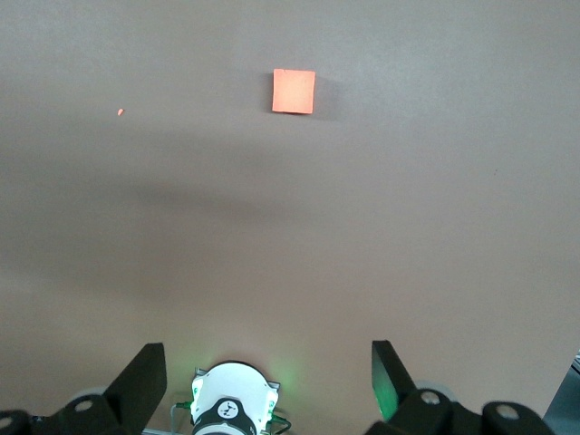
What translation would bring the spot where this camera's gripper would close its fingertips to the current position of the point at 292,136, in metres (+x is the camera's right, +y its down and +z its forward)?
(0.011, -0.200, 0.434)

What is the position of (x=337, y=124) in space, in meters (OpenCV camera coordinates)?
(0.076, -0.158, 0.588)

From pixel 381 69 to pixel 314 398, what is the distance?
0.679 m

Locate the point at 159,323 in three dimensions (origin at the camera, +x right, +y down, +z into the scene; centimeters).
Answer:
(-27.9, 21.8, 73.1)

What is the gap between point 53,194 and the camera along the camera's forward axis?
0.652 meters

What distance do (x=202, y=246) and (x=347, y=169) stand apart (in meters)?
0.308

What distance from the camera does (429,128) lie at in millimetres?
582

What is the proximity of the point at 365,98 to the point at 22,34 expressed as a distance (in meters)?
0.569

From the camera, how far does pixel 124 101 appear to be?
0.592 m

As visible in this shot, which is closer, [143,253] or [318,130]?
[318,130]

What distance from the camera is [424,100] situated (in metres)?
0.568

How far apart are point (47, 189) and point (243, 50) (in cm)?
44.6

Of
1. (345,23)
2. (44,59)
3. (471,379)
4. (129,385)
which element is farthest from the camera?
(471,379)

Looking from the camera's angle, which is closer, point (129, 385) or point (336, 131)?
point (129, 385)

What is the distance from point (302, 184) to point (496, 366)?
558mm

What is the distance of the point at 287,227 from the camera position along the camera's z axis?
64.9 centimetres

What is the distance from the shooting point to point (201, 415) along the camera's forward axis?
656 mm

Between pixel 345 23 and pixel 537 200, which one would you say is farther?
pixel 537 200

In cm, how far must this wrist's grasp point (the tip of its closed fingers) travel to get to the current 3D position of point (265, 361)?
63.5

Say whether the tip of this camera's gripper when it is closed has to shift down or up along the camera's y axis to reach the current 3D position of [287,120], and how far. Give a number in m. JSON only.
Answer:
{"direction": "up", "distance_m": 0.226}

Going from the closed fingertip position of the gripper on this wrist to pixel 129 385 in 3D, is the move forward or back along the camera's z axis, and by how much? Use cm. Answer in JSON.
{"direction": "back", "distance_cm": 4.7}

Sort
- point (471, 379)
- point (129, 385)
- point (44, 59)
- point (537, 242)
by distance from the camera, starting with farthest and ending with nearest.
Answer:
1. point (471, 379)
2. point (537, 242)
3. point (44, 59)
4. point (129, 385)

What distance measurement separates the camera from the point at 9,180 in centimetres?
64.8

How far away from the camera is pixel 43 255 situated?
694 millimetres

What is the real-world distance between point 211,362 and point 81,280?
1.045ft

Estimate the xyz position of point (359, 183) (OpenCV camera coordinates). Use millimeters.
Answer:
(118, -62, 617)

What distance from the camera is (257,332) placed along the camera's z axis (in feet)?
2.379
